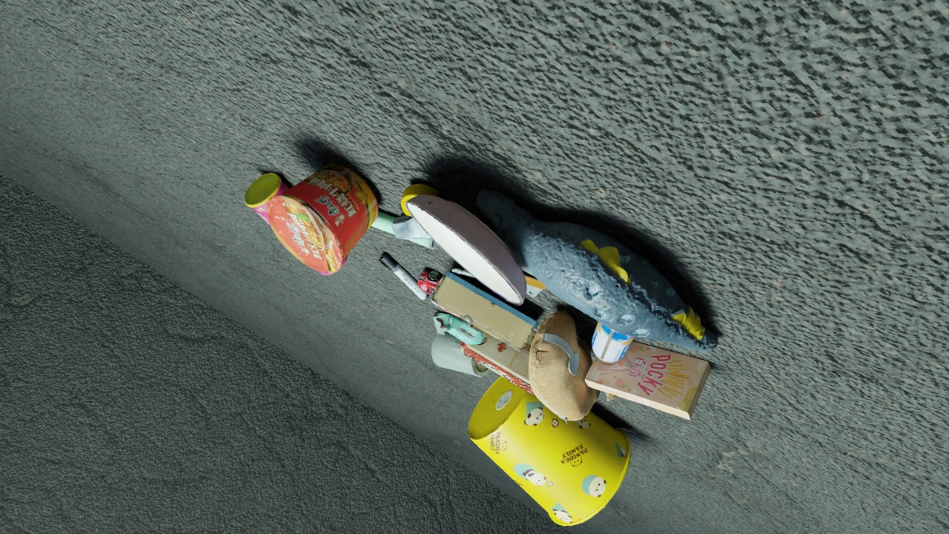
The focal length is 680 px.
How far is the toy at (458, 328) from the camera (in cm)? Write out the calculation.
Edge pixels: (433, 318), (484, 339)
Actual span ≈ 9.0 cm
Span in pixels = √((484 − 433)² + (339 − 318)²) = 55 px
Distance = focal length × actual span ÷ span in pixels = 680 × 9.0 ÷ 55 = 111.3 cm
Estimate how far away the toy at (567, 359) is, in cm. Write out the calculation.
Edge pixels: (553, 312), (577, 421)
Actual span ≈ 17.2 cm
Span in pixels = √((577 − 553)² + (421 − 312)²) = 112 px
Distance = focal length × actual span ÷ span in pixels = 680 × 17.2 ÷ 112 = 104.4 cm
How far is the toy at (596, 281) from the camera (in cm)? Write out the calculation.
Edge pixels: (475, 199), (714, 348)
Actual span ≈ 33.0 cm
Span in pixels = √((714 − 475)² + (348 − 199)²) = 282 px
Distance = focal length × actual span ÷ span in pixels = 680 × 33.0 ÷ 282 = 79.6 cm
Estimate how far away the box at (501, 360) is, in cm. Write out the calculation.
Edge pixels: (461, 345), (530, 386)
Actual span ≈ 14.0 cm
Span in pixels = √((530 − 461)² + (386 − 345)²) = 80 px
Distance = focal length × actual span ÷ span in pixels = 680 × 14.0 ÷ 80 = 119.0 cm
